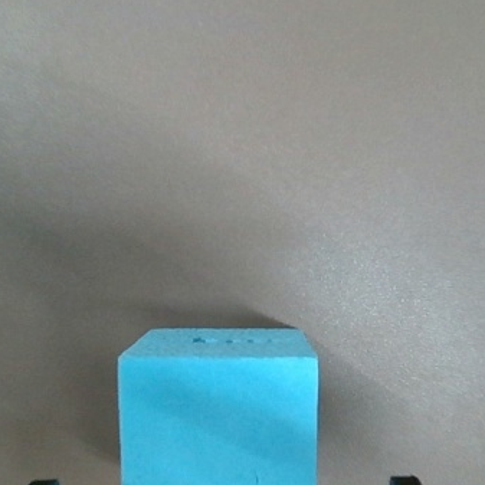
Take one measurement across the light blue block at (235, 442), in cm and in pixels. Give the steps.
Actual span ≈ 5.7 cm
Edge pixels: (121, 442), (315, 442)
Apparent span = 315 − 121 = 194 px
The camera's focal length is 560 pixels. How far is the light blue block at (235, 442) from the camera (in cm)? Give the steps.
Distance = focal length × actual span / apparent span = 560 × 5.7 / 194 = 16.5 cm
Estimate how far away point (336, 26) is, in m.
0.214
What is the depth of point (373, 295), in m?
0.219
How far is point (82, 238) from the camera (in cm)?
21.7
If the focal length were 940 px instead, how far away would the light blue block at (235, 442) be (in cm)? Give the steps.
Distance = focal length × actual span / apparent span = 940 × 5.7 / 194 = 27.6 cm
